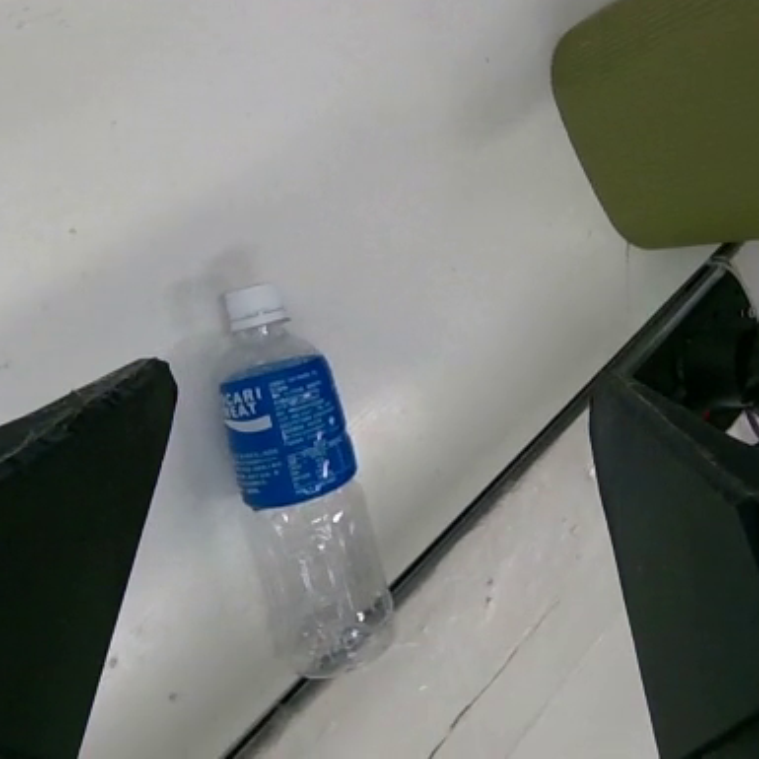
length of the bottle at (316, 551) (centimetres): 22.6
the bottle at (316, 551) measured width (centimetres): 5.9
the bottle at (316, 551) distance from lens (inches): 17.5
